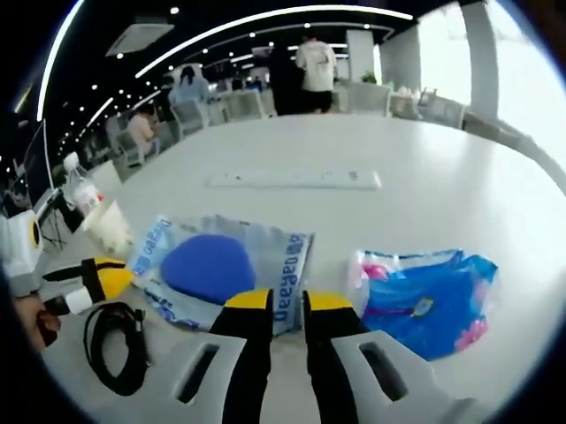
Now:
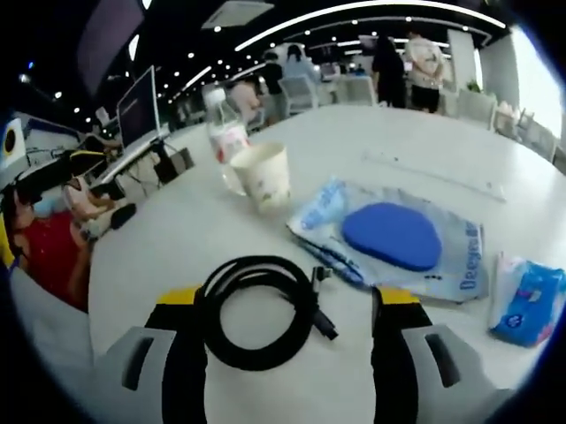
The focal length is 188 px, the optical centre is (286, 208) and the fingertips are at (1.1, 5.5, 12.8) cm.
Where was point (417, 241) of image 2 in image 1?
[225, 272]
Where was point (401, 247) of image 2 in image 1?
[205, 281]
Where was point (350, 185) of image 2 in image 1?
[175, 223]
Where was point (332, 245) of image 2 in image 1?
[151, 287]
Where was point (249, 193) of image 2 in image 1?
[100, 248]
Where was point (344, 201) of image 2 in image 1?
[169, 241]
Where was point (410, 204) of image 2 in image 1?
[227, 230]
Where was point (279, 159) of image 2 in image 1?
[111, 214]
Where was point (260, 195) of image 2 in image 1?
[106, 250]
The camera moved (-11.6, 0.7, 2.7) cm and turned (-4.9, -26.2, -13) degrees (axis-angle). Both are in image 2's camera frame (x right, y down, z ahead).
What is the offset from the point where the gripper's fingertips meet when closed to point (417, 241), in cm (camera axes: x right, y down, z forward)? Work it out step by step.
Match in image 1: (225, 272)
Lens distortion: too large to triangulate
Estimated depth ≈ 14.5 cm
Right of the camera ≈ 12.5 cm
Down from the camera ≈ 3.1 cm
From the fingertips = (right, down, depth) - fingertips = (12.5, 3.1, 14.5) - (1.1, 5.5, 12.8) = (11.4, -2.4, 1.7) cm
If I closed now, would that point be between the fingertips? no
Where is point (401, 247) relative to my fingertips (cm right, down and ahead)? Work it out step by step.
Match in image 1: (205, 281)
Lens distortion: too large to triangulate
Estimated depth ≈ 14.7 cm
Right of the camera ≈ 10.5 cm
Down from the camera ≈ 3.6 cm
From the fingertips = (right, down, depth) - fingertips = (10.5, 3.6, 14.7) - (1.1, 5.5, 12.8) = (9.4, -1.9, 1.9) cm
If I closed now, would that point be between the fingertips? no
